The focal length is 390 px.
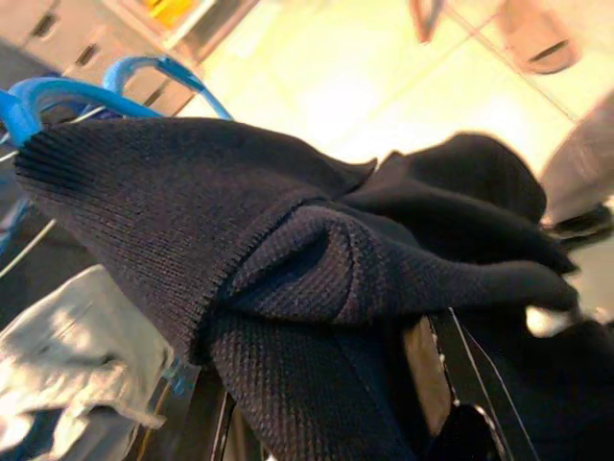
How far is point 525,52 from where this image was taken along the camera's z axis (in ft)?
3.063

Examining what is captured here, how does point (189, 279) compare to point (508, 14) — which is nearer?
point (189, 279)

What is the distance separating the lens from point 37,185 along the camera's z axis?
71 mm

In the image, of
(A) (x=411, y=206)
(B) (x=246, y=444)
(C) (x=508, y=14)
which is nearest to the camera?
(B) (x=246, y=444)

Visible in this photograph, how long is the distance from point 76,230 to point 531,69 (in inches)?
42.61

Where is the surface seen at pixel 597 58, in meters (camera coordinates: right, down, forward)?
(0.624, -0.374, 0.846)

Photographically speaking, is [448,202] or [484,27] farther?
[484,27]

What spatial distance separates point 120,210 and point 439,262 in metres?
0.064

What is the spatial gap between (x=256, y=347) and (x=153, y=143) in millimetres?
45

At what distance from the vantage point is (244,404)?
6.1 cm

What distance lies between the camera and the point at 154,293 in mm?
66

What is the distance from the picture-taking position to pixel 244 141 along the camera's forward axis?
97 mm

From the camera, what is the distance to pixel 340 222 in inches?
2.74

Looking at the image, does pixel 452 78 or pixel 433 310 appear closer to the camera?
pixel 433 310

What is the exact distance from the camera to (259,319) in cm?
6.3

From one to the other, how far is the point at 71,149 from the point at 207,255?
3.3 cm

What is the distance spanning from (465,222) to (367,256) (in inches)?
2.93

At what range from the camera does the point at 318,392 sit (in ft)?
0.203

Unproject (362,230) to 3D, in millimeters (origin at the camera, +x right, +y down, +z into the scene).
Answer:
(9, 0, 71)

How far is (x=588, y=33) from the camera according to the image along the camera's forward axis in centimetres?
87.1

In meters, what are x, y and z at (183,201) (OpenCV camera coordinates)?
(-0.023, -0.005, 0.071)

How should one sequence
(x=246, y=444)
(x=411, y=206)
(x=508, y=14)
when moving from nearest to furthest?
(x=246, y=444) → (x=411, y=206) → (x=508, y=14)
